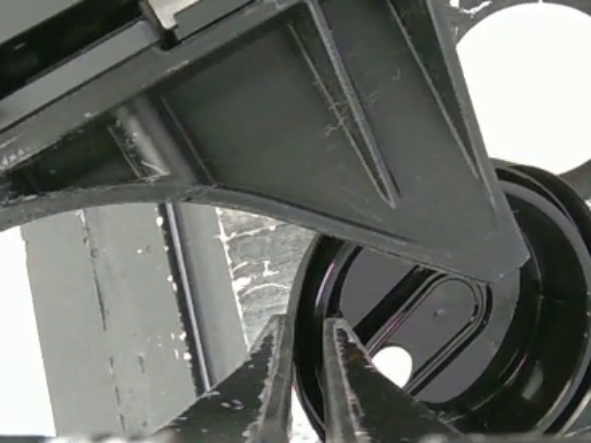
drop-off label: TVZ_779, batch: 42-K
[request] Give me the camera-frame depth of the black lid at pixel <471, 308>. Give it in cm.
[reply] 17.3
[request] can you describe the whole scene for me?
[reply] a big dark ribbed piece cuts across the top of the view, and two worn gripper tips poke in from the bottom. behind them there's a shiny round black thing with a rounded slot shape on it, plus grey panels and a dark surface with white veins. a few bright white patches show around the edges.
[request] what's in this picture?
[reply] it's a close-up of scuffed dark plastic or metal parts over a round, glossy black object with a raised rim.
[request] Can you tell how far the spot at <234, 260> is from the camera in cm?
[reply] 44.6
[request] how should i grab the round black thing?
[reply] gently, by its raised rim
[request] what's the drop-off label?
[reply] the drop-off label is TVZ_779.
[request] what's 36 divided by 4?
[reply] 36 divided by 4 is 9.
